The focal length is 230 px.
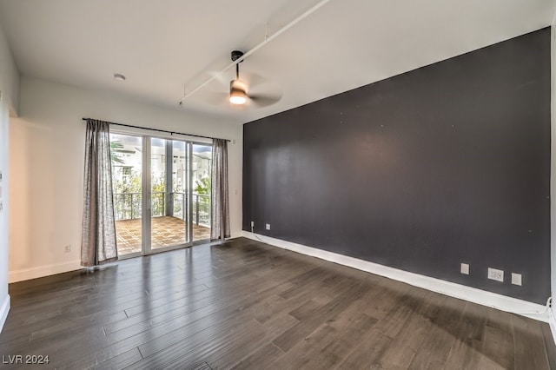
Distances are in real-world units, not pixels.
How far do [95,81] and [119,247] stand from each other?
275 centimetres

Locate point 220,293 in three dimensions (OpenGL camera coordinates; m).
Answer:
(-0.70, -1.31, -2.83)

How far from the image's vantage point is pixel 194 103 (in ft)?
14.0

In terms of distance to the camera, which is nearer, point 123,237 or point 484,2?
point 484,2

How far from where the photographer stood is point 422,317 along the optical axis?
2.34 metres

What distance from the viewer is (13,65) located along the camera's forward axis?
2734 mm

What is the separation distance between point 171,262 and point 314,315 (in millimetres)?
2625

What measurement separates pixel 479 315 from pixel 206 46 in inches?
157

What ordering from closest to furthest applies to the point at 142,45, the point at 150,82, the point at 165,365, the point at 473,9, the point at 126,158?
1. the point at 165,365
2. the point at 473,9
3. the point at 142,45
4. the point at 150,82
5. the point at 126,158

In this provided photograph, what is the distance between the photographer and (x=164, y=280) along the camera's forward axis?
10.5ft

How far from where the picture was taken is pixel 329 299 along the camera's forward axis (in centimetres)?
271

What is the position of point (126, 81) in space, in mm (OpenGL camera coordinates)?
(-2173, 1488, -3340)

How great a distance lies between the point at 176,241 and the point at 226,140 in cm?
242

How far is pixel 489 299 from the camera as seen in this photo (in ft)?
8.30

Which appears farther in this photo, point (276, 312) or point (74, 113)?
point (74, 113)

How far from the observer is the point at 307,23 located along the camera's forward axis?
7.18ft

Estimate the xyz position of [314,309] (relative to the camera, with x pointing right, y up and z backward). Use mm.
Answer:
(394, -1329, -2484)

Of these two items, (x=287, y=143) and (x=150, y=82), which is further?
(x=287, y=143)

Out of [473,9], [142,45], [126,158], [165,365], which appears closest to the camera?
[165,365]

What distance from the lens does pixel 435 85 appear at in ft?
9.53

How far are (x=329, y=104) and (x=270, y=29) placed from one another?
6.70 ft

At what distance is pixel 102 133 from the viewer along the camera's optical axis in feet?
12.2

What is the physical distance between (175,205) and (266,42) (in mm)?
3738
